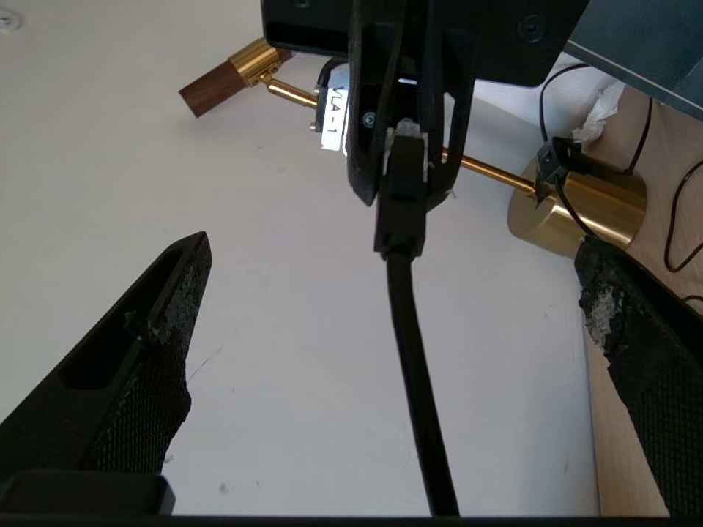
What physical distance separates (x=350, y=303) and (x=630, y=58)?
1.221 ft

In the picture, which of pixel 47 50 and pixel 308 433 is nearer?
pixel 308 433

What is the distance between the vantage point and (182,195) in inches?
20.06

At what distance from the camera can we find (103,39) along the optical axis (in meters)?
0.599

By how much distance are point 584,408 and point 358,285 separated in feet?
0.929

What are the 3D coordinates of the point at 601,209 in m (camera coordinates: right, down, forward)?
(0.290, -0.062, 0.550)

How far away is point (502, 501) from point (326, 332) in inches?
8.93

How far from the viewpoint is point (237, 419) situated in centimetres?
40.3

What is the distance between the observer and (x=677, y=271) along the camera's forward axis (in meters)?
0.484

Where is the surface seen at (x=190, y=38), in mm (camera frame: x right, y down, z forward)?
(-218, -306, 650)

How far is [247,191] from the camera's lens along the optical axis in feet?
1.769

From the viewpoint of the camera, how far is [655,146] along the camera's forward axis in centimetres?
58.6

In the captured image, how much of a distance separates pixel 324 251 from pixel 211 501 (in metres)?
0.267

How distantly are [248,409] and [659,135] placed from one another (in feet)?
1.886

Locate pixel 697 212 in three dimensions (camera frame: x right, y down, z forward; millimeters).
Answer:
(355, -52, 483)

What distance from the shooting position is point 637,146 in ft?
1.999

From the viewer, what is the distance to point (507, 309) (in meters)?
0.561

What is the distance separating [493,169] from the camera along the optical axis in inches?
23.14

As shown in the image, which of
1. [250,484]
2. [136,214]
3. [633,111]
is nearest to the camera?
[250,484]

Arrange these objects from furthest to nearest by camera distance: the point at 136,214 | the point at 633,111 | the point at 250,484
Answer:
the point at 633,111 → the point at 136,214 → the point at 250,484

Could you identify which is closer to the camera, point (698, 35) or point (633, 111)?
point (698, 35)

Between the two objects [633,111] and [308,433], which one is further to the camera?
[633,111]

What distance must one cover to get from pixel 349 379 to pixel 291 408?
0.208 ft
